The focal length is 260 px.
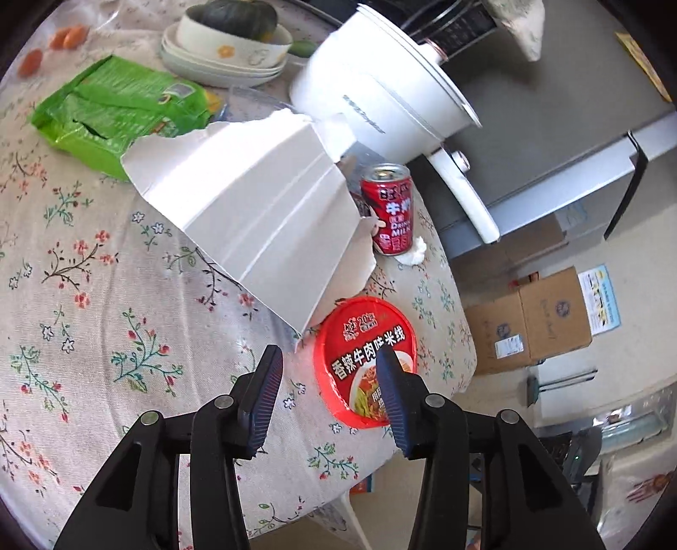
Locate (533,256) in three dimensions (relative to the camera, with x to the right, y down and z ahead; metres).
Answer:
(0.741, -0.108, 0.733)

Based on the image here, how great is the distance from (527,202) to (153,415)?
613 mm

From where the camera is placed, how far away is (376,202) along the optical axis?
0.779ft

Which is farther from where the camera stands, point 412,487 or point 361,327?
point 412,487

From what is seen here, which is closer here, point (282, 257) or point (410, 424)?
point (410, 424)

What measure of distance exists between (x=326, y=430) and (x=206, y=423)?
0.144m

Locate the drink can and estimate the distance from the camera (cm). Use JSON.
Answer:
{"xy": [388, 210], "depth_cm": 23.8}

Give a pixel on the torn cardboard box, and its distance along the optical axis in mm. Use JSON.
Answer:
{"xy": [254, 220], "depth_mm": 129}

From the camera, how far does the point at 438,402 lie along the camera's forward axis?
0.241 ft

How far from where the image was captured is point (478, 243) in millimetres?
496

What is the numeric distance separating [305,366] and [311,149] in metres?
0.161

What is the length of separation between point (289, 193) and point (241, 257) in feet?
0.173

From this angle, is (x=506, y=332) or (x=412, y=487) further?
(x=506, y=332)

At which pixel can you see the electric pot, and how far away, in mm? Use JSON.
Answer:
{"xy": [381, 89], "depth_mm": 219}

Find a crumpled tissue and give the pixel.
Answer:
[417, 252]

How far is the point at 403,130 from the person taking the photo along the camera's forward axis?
262 mm

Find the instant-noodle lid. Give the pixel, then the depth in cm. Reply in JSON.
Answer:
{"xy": [365, 360], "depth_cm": 22.1}

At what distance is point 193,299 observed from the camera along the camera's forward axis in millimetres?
157

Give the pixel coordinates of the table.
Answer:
(106, 296)

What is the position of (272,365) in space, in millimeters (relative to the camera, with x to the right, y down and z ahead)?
(-24, 32, 100)

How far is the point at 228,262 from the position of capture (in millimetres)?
119

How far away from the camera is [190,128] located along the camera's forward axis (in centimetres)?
17.4

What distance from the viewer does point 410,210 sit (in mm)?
246
